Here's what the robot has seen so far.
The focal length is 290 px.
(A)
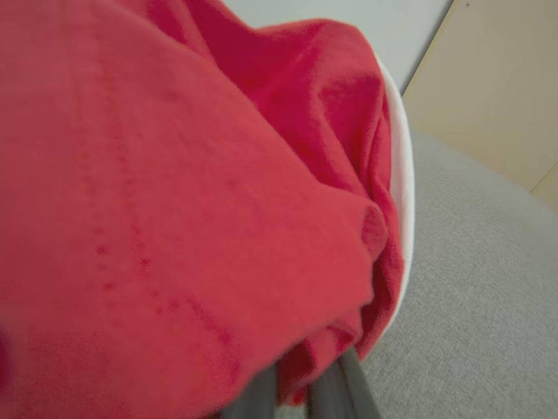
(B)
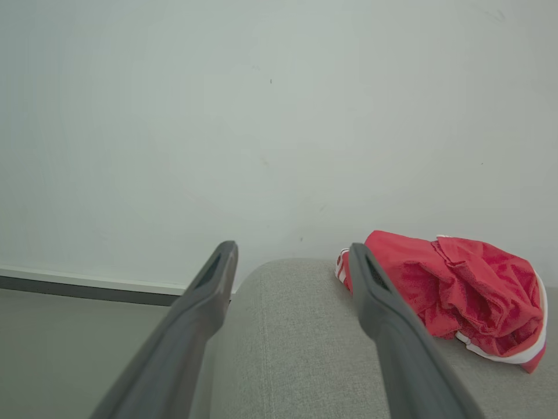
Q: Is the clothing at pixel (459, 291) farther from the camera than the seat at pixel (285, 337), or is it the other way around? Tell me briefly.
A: Farther: the seat
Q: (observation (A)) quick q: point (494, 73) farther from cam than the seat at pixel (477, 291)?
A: Yes
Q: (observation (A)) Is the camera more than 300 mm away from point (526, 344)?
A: No
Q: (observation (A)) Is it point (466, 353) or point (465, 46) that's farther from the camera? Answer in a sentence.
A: The more distant is point (465, 46).
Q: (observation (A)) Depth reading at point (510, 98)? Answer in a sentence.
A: It's roughly 713 mm from the lens.
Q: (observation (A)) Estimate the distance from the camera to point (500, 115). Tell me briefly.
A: 731 mm, roughly.
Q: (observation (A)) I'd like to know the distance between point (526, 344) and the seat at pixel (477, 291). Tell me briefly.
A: Around 40 mm, point to point.
